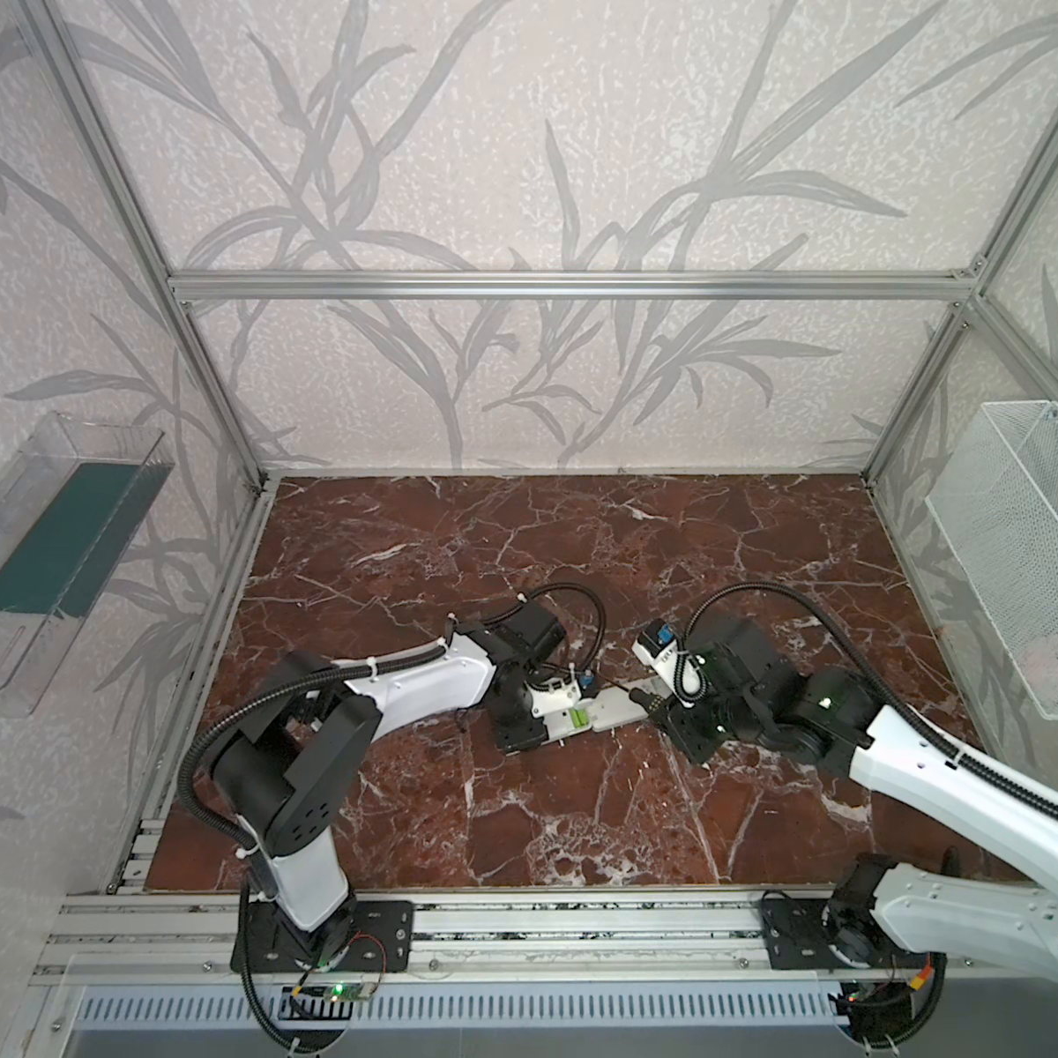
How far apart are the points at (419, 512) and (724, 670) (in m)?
0.729
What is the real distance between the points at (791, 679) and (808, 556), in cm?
58.8
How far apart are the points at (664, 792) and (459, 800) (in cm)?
27.4
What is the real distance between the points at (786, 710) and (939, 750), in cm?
11.2
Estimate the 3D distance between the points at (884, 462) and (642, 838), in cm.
85.0
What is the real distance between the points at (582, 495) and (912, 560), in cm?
60.9
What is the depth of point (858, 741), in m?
0.515
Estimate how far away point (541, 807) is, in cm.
85.6
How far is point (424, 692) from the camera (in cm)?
57.3
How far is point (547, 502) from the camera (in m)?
1.214
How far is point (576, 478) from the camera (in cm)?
125.4
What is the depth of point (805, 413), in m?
1.199
